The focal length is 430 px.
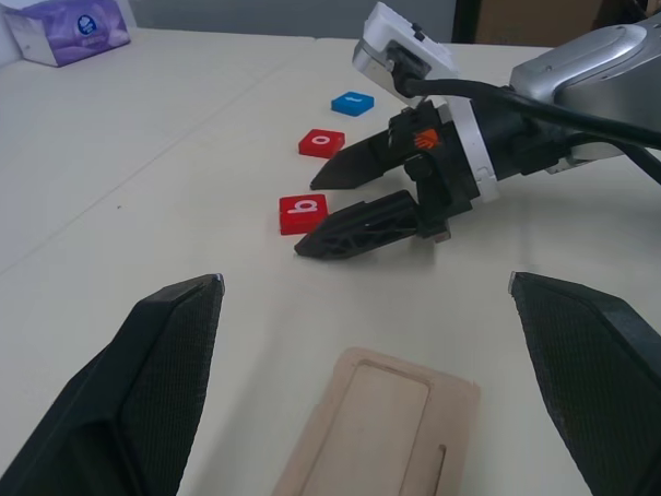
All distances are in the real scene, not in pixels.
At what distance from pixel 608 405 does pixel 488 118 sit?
0.175m

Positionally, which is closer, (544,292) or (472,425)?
(544,292)

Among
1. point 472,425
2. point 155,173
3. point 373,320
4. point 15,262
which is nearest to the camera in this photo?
point 472,425

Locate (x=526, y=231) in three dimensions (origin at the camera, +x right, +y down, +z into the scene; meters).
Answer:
(0.121, -0.010, 0.265)

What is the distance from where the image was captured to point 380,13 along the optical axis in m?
0.229

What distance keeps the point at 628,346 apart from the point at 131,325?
0.078 meters

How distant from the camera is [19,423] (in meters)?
0.188

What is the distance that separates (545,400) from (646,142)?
0.480 ft

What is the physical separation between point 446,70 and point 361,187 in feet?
0.335

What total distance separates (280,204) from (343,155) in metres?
0.057

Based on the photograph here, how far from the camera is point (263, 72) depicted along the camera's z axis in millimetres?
528

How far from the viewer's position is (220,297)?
103mm

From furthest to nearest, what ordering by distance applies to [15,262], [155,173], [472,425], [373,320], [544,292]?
[155,173] > [15,262] > [373,320] > [472,425] > [544,292]

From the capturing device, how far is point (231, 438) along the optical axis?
176 mm

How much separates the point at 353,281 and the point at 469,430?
0.097 m

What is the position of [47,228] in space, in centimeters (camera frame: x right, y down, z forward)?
(-20.0, -1.4, 30.3)

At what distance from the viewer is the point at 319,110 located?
0.431m

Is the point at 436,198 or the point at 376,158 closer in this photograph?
the point at 436,198

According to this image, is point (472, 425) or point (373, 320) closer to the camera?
point (472, 425)

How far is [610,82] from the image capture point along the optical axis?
0.192 m

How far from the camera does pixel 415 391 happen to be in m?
0.188

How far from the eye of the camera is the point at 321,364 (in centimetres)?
20.2

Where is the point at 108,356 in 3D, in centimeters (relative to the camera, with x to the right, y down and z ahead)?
(-3.3, 1.6, 6.4)
